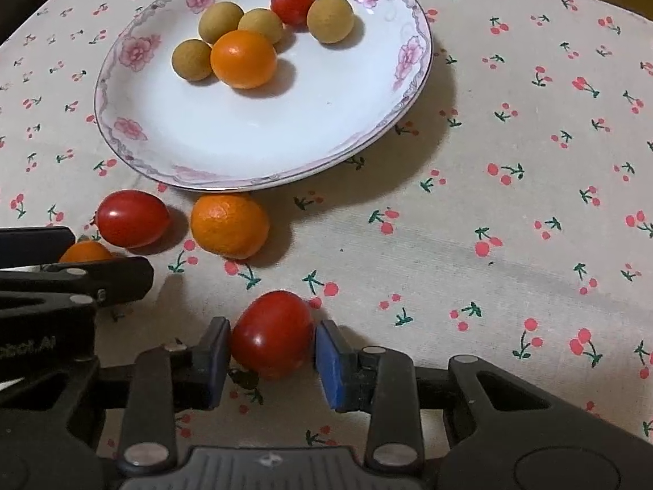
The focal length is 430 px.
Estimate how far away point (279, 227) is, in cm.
19.7
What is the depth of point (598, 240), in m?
0.16
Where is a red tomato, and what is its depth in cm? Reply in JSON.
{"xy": [273, 333], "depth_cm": 13.6}
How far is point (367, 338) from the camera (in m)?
0.17
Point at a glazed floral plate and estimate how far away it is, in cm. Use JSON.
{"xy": [153, 154], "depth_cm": 20.4}
